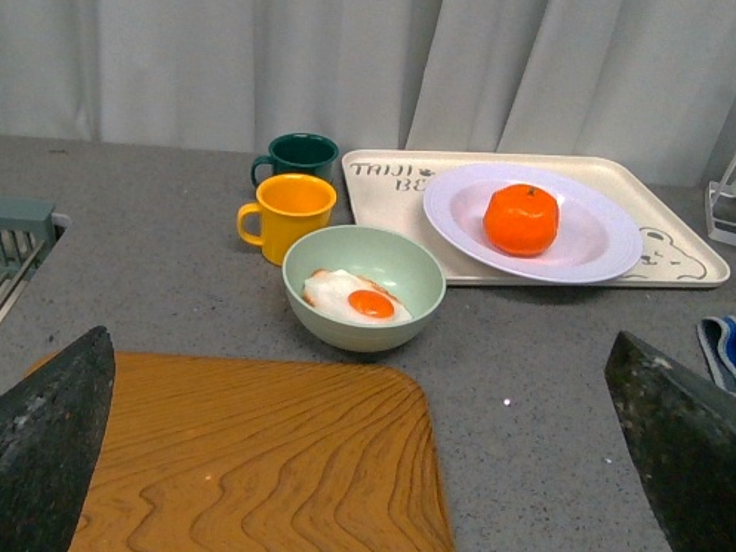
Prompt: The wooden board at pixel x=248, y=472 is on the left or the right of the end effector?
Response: Looks like left.

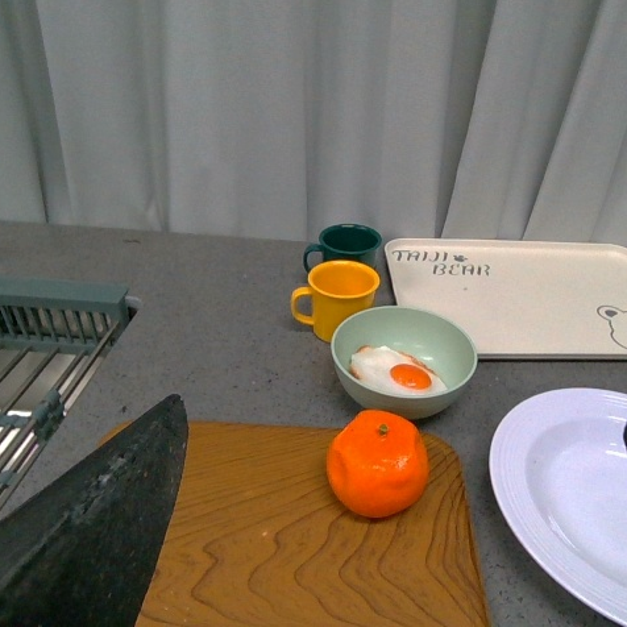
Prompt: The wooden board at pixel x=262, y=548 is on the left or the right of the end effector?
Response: Looks like left.

